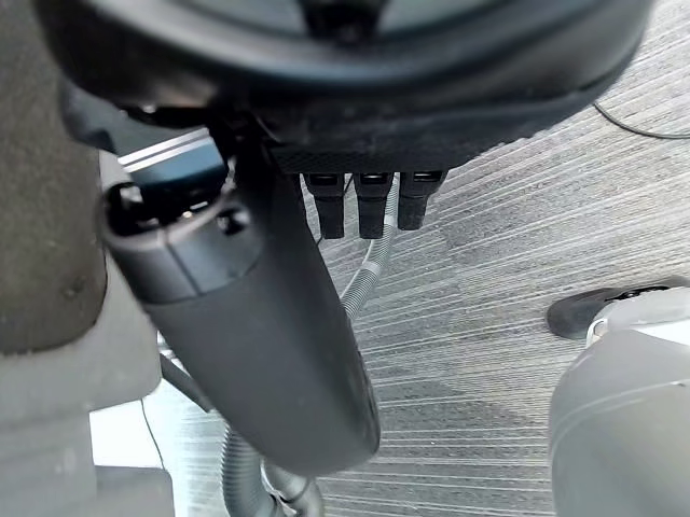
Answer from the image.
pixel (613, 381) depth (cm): 17.6
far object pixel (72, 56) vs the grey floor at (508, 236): grey floor at (508, 236)
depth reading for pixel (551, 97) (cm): 4.9
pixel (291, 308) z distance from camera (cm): 6.1
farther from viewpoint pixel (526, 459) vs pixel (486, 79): pixel (526, 459)
